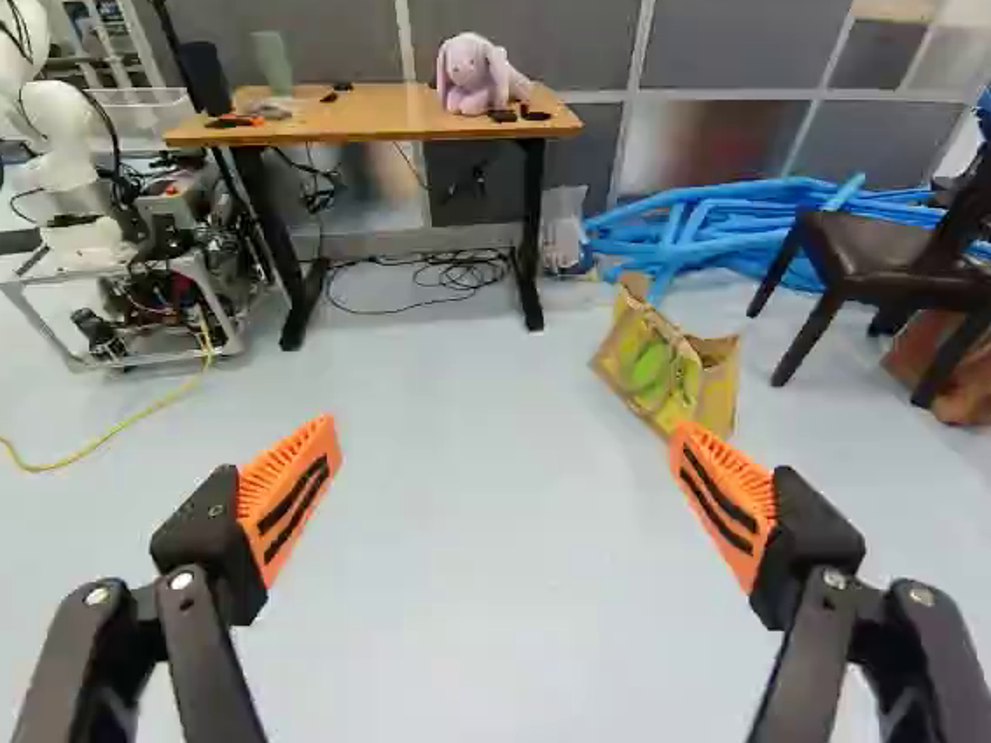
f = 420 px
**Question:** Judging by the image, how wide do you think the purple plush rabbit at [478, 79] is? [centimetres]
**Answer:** about 19.8 centimetres

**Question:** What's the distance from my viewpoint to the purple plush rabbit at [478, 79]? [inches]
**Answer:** about 43.7 inches

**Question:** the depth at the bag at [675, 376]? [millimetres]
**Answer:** about 1147 millimetres

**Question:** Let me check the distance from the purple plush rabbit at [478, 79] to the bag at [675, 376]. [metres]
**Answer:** about 0.960 metres

